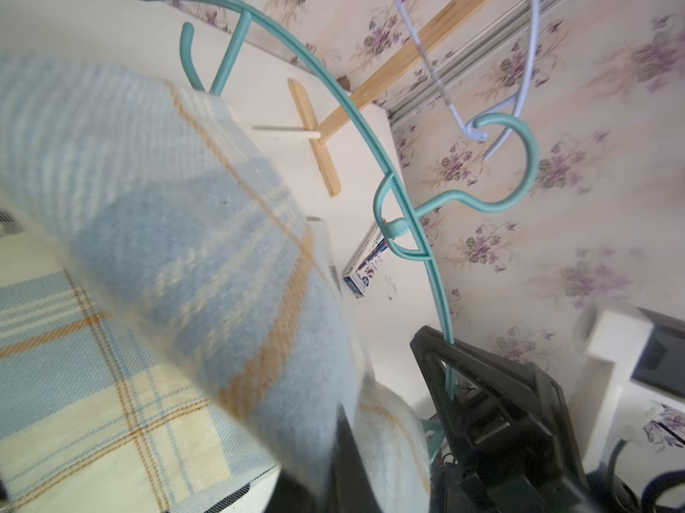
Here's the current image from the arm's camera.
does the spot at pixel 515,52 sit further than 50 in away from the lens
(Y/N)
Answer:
N
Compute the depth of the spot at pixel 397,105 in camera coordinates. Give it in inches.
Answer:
Approx. 32.9 in
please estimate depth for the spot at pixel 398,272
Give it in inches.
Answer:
Approx. 25.5 in
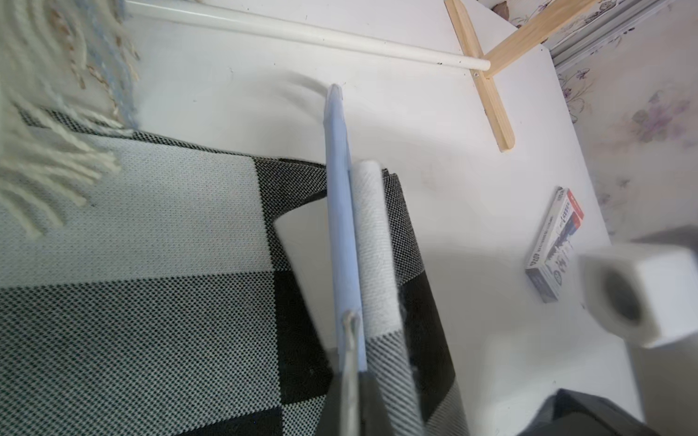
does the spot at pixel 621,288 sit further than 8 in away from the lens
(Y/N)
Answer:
N
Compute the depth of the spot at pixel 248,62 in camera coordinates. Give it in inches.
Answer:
Approx. 9.5 in
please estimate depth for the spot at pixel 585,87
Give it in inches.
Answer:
Approx. 25.8 in
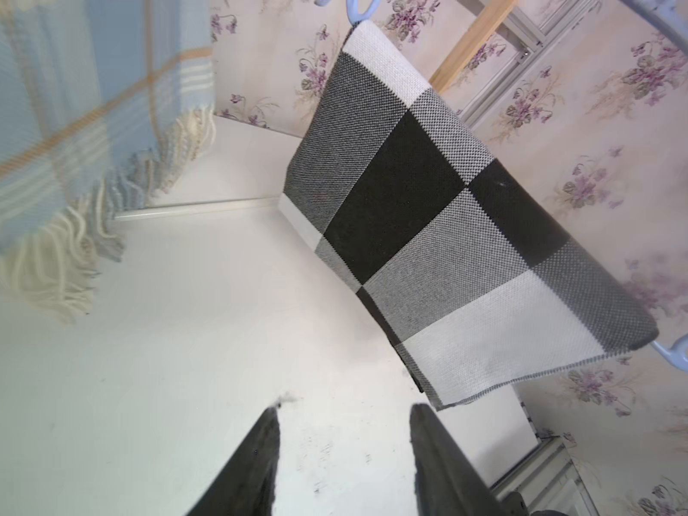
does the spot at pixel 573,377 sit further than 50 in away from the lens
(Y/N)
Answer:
N
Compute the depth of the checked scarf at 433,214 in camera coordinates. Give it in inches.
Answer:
Approx. 9.0 in
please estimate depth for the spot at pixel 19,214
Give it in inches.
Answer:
Approx. 7.9 in
